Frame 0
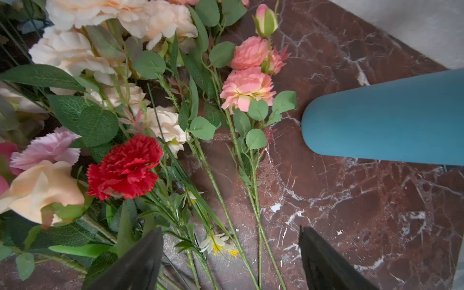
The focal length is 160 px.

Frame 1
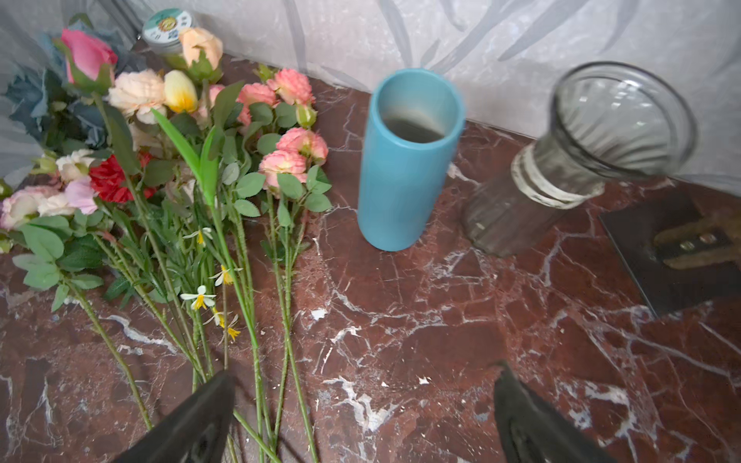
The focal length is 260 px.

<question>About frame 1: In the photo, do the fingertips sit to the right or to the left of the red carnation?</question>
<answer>right</answer>
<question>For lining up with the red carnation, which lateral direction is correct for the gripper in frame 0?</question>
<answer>left</answer>
